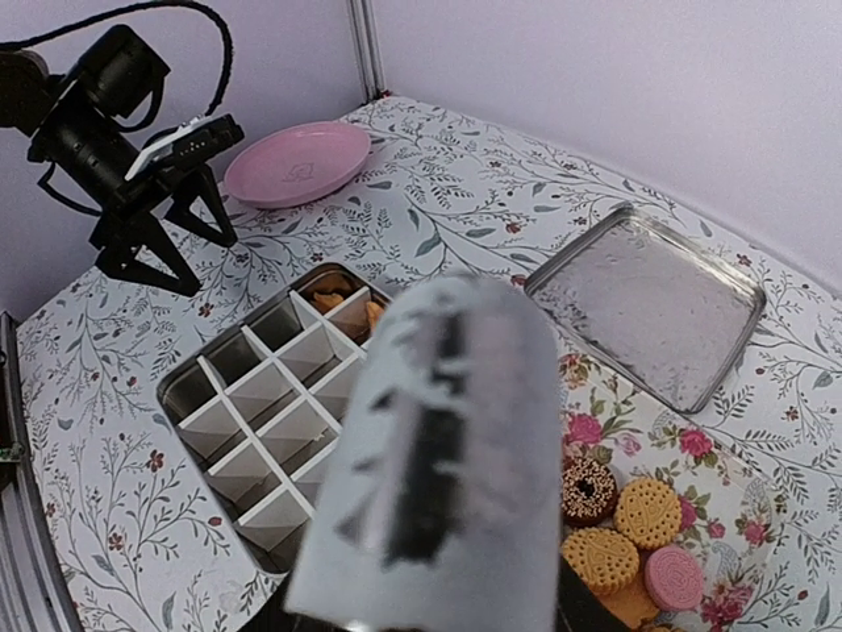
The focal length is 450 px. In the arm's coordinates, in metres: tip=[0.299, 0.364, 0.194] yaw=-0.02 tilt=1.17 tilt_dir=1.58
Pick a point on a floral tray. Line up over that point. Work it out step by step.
Floral tray: pixel (619, 424)
Spot straight below the gripper: (456, 604)
Offset right in the image ≈ 0.123 m
Offset up in the image ≈ 0.111 m
Image right, in the arm's axes = (cos(yaw), sin(yaw)) = (cos(-0.02), sin(-0.02)) = (1.000, -0.020)
Image up, in the arm's axes = (-sin(yaw), cos(yaw)) = (0.020, 1.000)
Move = offset right × image right + offset up × image up = 0.123 × (1.000, -0.020) + 0.111 × (0.020, 1.000) = (0.125, 0.109) m
New position = tip + move = (0.299, 0.364) + (0.125, 0.109) = (0.424, 0.473) m
Length of the move = √(0.125² + 0.109²) = 0.166 m
Already lined up (within 0.02 m)? 0.166 ≥ 0.02, so no
